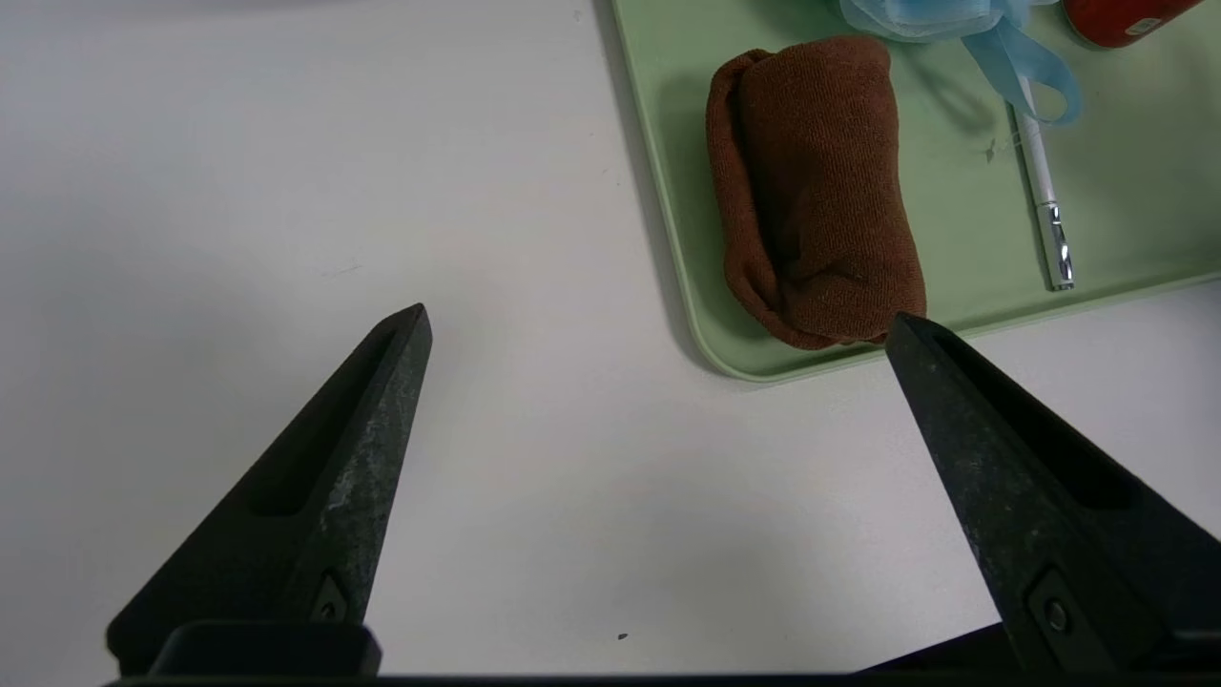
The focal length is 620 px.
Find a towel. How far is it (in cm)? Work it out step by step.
Location: (817, 190)
Opposite edges: (788, 46), (835, 344)
Span in pixels = √((835 − 788)² + (344 − 46)²) = 302 px
Real span ≈ 12.4 cm
Depth = focal length × real span / span in pixels = 620 × 12.4 / 302 = 25.5 cm
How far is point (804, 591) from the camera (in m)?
0.290
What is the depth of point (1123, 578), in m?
0.067
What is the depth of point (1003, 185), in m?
0.329
